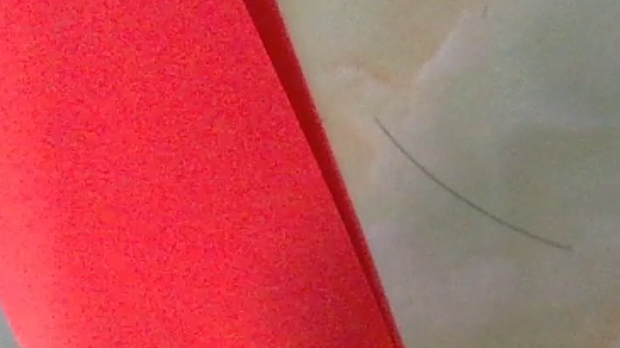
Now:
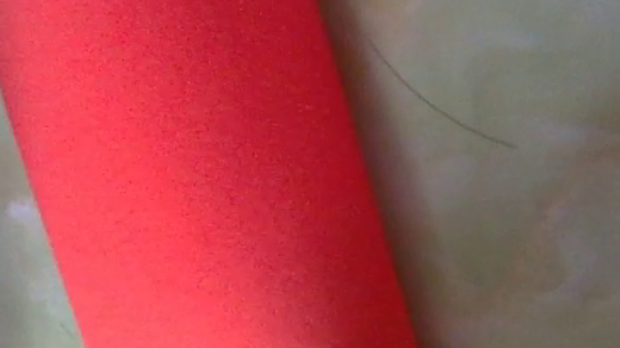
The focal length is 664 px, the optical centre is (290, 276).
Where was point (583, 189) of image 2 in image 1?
out of view
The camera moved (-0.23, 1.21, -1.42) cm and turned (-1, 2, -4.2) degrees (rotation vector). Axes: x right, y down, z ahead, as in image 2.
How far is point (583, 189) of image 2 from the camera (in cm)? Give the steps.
Match in image 1: out of view, so can't triangulate
Depth by eye ~ 6.5 cm
